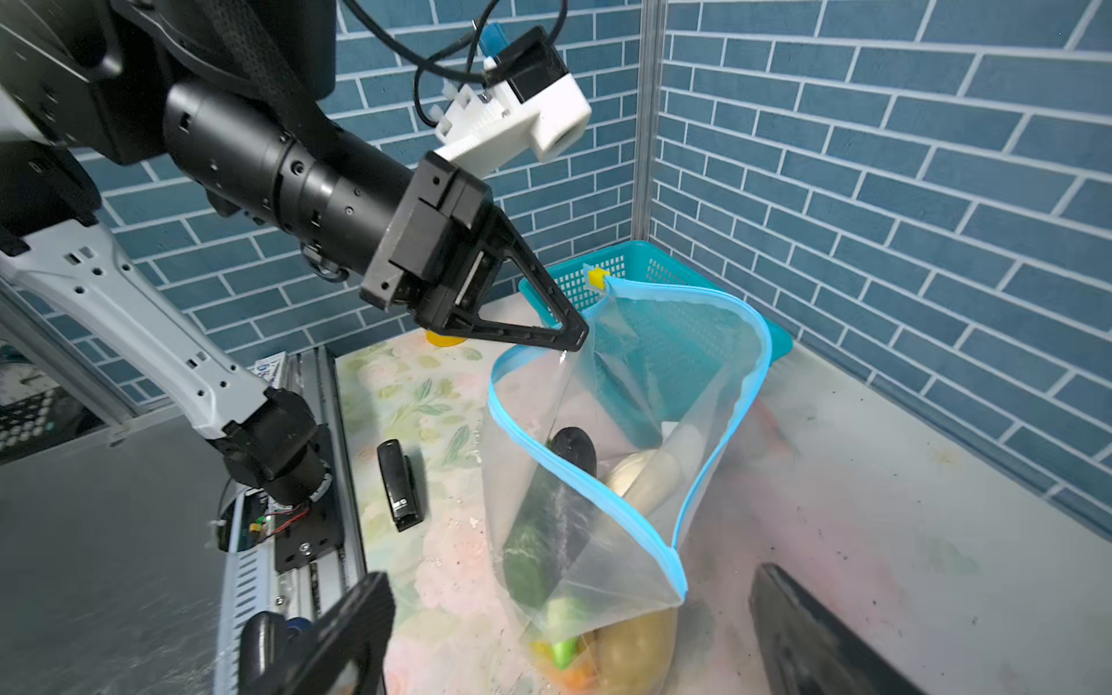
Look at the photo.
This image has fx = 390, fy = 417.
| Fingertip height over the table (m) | 0.345 |
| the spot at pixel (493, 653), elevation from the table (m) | 0.000 |
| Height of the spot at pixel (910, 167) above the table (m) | 0.269 |
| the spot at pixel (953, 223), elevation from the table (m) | 0.226 |
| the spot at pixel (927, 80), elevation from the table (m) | 0.351 |
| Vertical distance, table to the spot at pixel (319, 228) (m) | 0.377 |
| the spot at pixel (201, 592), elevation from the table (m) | 0.000 |
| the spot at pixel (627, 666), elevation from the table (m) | 0.091 |
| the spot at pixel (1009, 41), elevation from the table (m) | 0.386 |
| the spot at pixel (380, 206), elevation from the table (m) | 0.384 |
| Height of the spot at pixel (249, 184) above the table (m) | 0.394 |
